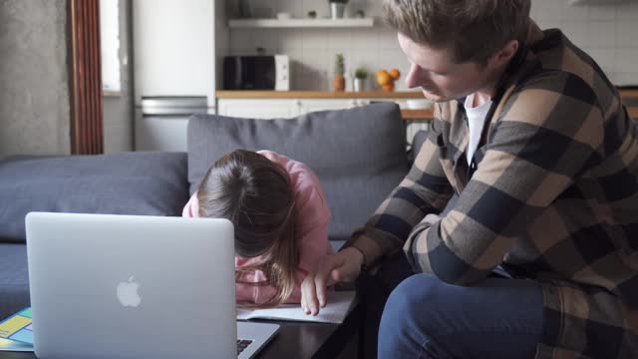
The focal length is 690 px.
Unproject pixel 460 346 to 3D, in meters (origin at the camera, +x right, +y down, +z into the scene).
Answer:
(0.21, 0.25, 1.02)

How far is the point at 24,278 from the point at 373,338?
0.92 m

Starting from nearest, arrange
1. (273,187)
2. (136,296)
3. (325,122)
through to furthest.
(136,296) → (273,187) → (325,122)

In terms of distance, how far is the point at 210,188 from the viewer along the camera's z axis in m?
1.31

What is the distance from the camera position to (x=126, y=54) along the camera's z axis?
5051 mm

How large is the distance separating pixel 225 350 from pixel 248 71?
174 inches

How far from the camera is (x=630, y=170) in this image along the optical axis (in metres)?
1.06

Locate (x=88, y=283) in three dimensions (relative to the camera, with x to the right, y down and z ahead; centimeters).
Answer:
(-34, 15, 100)

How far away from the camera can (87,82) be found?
13.0ft

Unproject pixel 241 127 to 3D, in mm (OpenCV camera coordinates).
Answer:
(-241, -163, 2137)

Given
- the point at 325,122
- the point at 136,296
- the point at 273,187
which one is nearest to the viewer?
the point at 136,296

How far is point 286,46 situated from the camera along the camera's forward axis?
5.61 metres

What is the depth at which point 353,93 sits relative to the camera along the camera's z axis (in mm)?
4820

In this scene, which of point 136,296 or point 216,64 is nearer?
point 136,296

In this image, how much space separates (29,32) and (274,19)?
220 cm

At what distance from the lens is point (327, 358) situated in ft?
3.80

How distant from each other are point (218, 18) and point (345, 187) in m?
3.49

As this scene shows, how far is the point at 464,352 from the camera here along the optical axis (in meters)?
1.03

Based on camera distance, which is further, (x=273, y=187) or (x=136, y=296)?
(x=273, y=187)

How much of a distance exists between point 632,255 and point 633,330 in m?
0.12

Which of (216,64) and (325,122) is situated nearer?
(325,122)

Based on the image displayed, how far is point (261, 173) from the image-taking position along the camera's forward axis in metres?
1.31

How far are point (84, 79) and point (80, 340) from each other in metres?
3.14
